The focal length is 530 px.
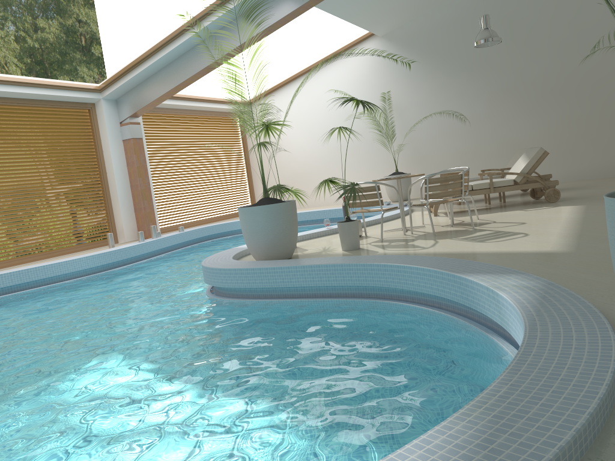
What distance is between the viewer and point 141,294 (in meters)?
6.47

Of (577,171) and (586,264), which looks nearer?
(586,264)

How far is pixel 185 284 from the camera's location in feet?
22.2

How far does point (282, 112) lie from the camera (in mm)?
15193

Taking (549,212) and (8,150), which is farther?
(8,150)

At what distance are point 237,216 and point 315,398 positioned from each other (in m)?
12.7

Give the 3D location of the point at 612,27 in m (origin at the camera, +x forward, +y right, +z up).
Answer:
(11.11, 6.37, 4.24)

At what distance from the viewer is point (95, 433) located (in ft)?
8.86

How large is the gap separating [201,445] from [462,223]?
5.39 m

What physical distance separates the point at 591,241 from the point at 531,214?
2.44 meters

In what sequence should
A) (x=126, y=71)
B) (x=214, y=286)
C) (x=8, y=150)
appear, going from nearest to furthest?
(x=214, y=286)
(x=8, y=150)
(x=126, y=71)

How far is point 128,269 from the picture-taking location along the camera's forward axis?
901cm

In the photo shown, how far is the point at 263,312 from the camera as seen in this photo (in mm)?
4752

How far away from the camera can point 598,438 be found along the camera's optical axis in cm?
159

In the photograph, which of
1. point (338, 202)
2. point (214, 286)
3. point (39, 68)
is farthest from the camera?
point (39, 68)

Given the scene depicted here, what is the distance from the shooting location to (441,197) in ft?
20.9

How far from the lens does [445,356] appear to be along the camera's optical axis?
310 cm

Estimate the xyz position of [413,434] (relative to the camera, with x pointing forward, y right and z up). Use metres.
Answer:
(2.27, 0.45, -0.87)

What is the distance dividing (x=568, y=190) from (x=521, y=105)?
3204 millimetres

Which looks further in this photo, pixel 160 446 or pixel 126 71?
pixel 126 71

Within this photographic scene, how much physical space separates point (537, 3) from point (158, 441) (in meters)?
12.4

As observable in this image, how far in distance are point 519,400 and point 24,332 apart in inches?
194

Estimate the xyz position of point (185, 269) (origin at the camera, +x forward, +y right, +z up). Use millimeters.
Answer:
(8050, -1847, -595)
